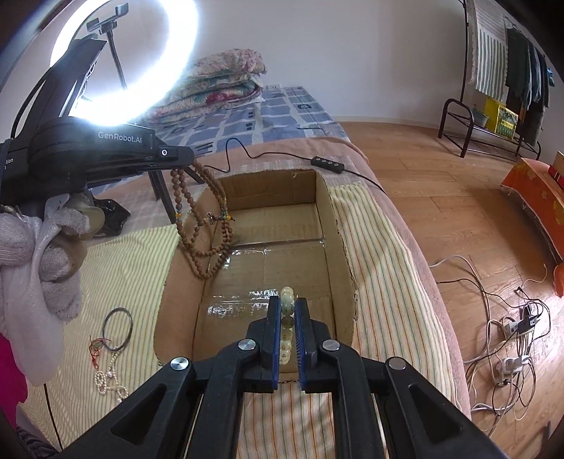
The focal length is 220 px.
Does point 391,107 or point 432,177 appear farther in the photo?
point 391,107

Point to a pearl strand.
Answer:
(109, 380)

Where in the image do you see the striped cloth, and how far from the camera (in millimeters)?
(381, 268), 246 millimeters

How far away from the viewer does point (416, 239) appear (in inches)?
26.41

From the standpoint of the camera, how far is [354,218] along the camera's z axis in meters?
0.30

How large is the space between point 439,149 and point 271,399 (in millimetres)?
1648

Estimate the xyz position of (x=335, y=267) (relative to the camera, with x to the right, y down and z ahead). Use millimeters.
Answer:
(54, 23, 223)

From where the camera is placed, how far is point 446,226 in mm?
688

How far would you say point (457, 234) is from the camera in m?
0.66

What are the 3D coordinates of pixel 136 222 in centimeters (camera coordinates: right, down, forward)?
(-30.9, -4.7, 37.5)

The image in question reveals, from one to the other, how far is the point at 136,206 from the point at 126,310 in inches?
10.92

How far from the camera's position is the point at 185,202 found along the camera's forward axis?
39.2 centimetres

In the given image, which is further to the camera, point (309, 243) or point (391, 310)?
point (309, 243)

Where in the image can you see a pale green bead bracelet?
[287,297]

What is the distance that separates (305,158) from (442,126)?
156.7 centimetres

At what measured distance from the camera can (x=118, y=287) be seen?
0.895 feet

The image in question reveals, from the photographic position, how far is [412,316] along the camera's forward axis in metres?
0.20

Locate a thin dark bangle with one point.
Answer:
(118,328)

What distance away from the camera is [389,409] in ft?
0.16

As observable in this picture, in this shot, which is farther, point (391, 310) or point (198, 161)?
point (198, 161)

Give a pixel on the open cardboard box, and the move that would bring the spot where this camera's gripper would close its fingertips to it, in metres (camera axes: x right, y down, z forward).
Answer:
[328, 219], offset (0.052, -0.068, 0.125)

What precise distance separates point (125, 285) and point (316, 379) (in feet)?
1.12
